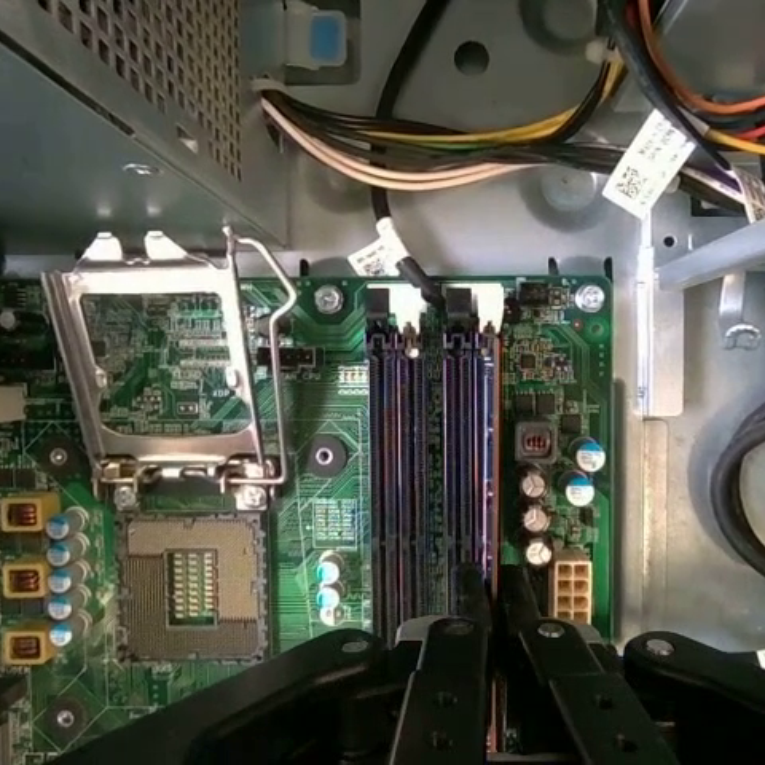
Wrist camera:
(1) With the camera looking straight north, which compass direction, east or west, leads from the open processor socket toward the ram?
Solution: east
(2) If the picture were mirrored top-to-bottom, would the ram then sit nearer the top edge than the open processor socket?
Solution: no
(3) Is a right pan the correct fix for the open processor socket being off-centre?
Solution: no
